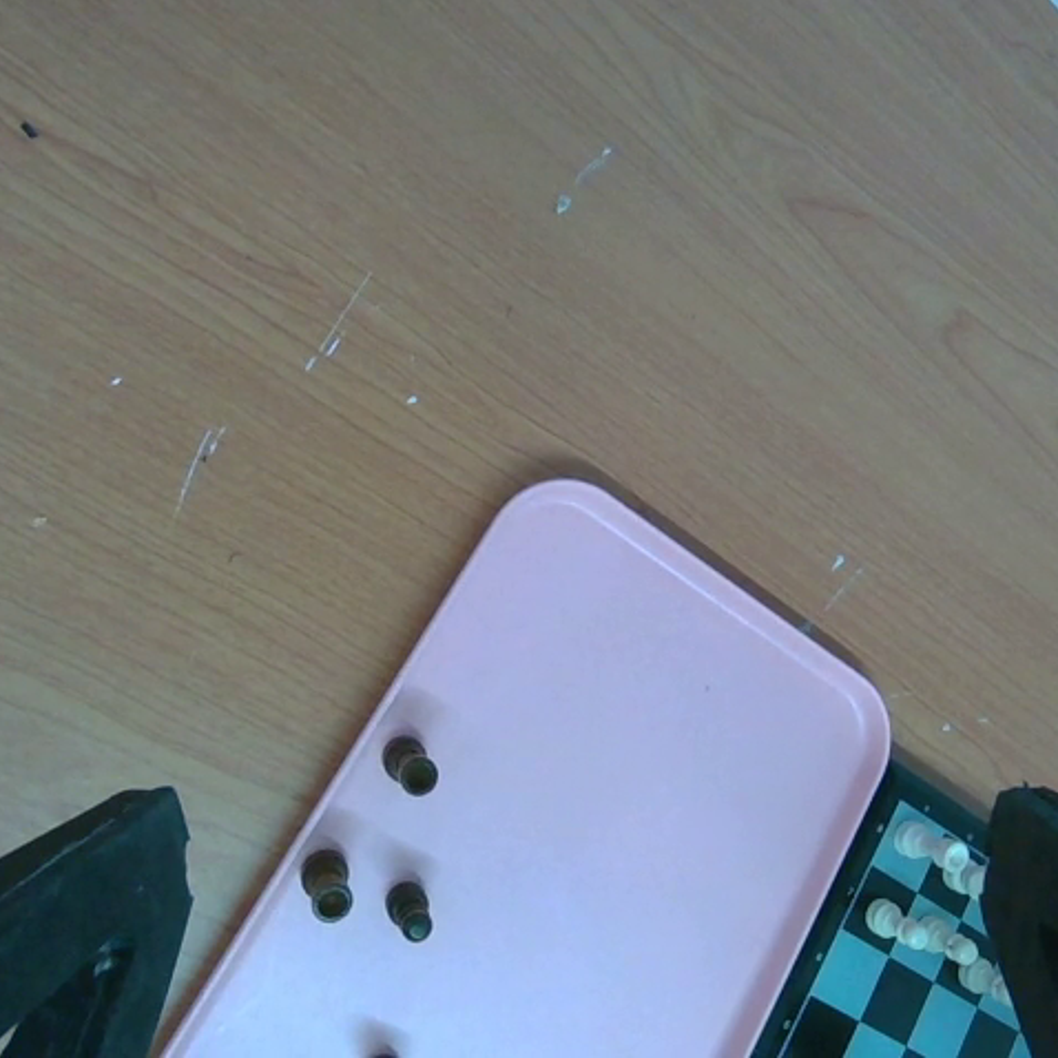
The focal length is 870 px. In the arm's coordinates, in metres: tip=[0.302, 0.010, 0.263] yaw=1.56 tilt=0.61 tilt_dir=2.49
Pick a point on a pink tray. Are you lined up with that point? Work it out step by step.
Pink tray: pixel (660, 760)
Spot straight below the gripper: (333, 653)
Gap right in the image ≈ 0.137 m
Gap up in the image ≈ -0.052 m
Image right, in the arm's axes = (cos(yaw), sin(yaw)) = (cos(1.56), sin(1.56)) = (0.011, 1.000)
Image up, in the arm's axes = (-sin(yaw), cos(yaw)) = (-1.000, 0.011)
Move = gap right · image right + gap up · image up = 0.137 · (0.011, 1.000) + (-0.052) · (-1.000, 0.011) = (0.054, 0.136) m
Goal = tip + move = (0.302, 0.010) + (0.054, 0.136) = (0.356, 0.146) m
Distance to move = √(0.054² + 0.136²) = 0.146 m
Lined up (within 0.02 m)? 0.146 ≥ 0.02, so no
